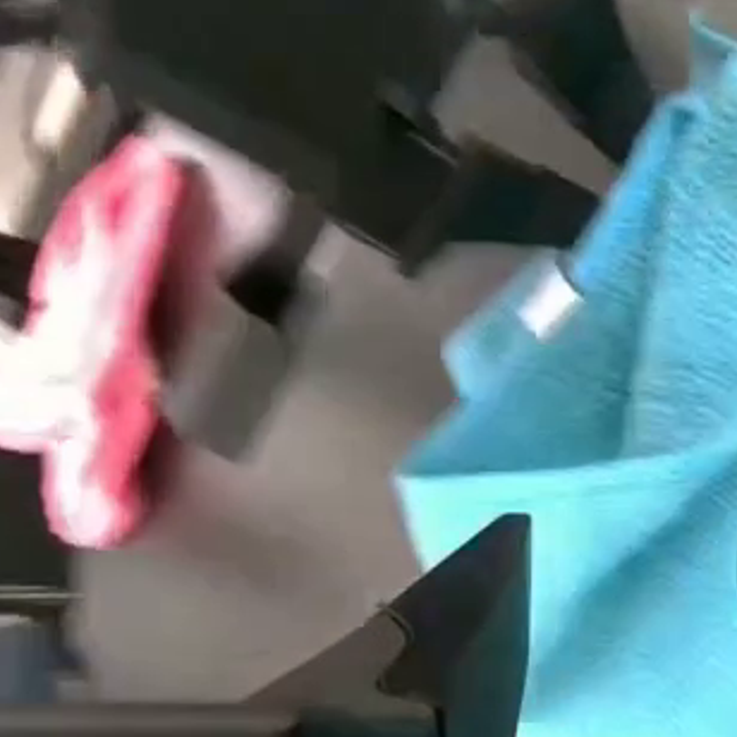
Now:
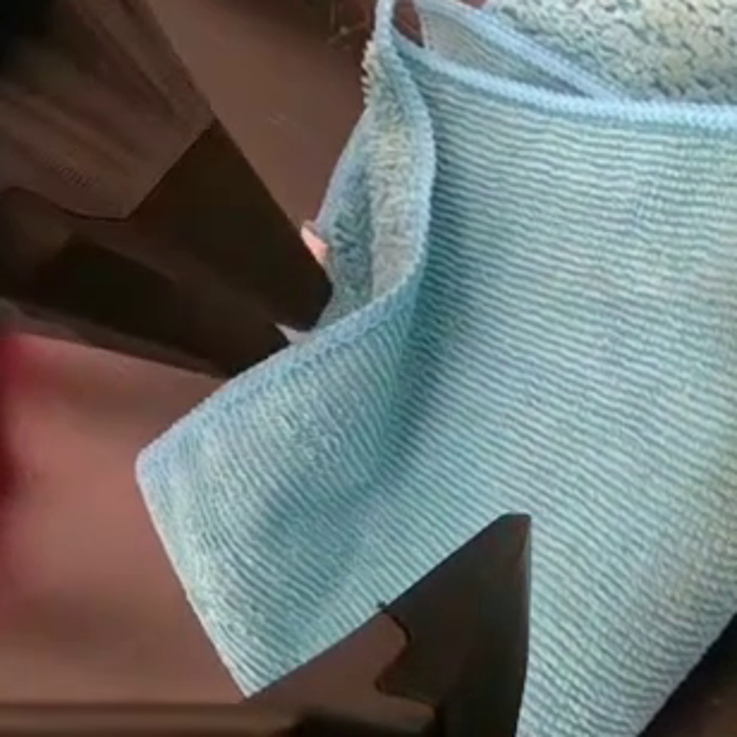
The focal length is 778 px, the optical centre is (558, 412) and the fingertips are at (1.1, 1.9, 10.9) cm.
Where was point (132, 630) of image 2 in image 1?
[332, 578]
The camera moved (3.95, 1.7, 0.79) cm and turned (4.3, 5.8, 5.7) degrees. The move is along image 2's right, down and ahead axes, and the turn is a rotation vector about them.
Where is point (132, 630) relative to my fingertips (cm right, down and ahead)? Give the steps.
Same point in image 1: (332, 578)
Lens distortion: small
With the camera's turn undone = (332, 578) rotated by (-4.3, -5.8, -5.7) degrees = (260, 674)
Shift in x = 260 - 132 = 128 px
Pixels from centre = 260 - 558 = -298 px
Depth = (focal length * move right - pixels from centre * move ahead) / shift = (778 * 3.95 - (-298) * 0.79) / 128 = (3073.1 - (-235.42)) / 128 = 3308.52 / 128 = 25.8 cm
Right of the camera: about -14.3 cm
Down from the camera: about 7.3 cm
Offset = (right, down, depth) - fingertips = (-14.3, 7.3, 25.8) - (1.1, 1.9, 10.9) = (-15.4, 5.4, 14.9) cm
Would the fingertips close on that exact spot? no
